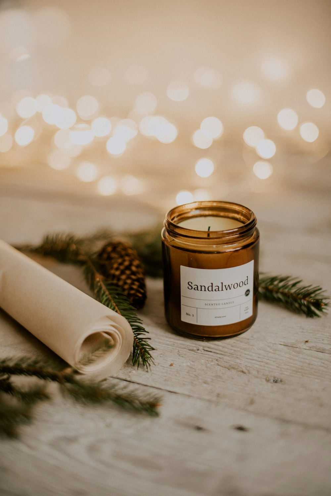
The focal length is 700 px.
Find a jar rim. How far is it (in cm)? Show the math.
Location: (212, 212)
Edge pixels: (164, 221), (256, 221)
Size in pixels = 256 - 164 = 92 px
Real size: about 7.0 cm
Distance from the camera = focal length * real size / size in pixels = 700 * 7.0 / 92 = 53.3 cm
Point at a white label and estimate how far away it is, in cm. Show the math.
Location: (216, 294)
Edge pixels: (181, 300), (252, 288)
Size in pixels = sqrt((252 - 181)^2 + (300 - 288)^2) = 72 px
Real size: about 5.2 cm
Distance from the camera = focal length * real size / size in pixels = 700 * 5.2 / 72 = 50.6 cm
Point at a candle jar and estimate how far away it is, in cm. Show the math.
Location: (210, 269)
Edge pixels: (209, 201), (211, 337)
Size in pixels = sqrt((211 - 209)^2 + (337 - 201)^2) = 136 px
Real size: about 9.9 cm
Distance from the camera = focal length * real size / size in pixels = 700 * 9.9 / 136 = 51.0 cm
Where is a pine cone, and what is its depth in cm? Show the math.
Location: (123, 271)
Edge pixels: (108, 242), (143, 304)
Size in pixels = sqrt((143 - 108)^2 + (304 - 242)^2) = 71 px
Real size: about 5.9 cm
Distance from the camera = focal length * real size / size in pixels = 700 * 5.9 / 71 = 58.2 cm
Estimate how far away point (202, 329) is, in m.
0.522
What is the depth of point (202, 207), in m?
0.553
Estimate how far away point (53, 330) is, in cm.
49.2
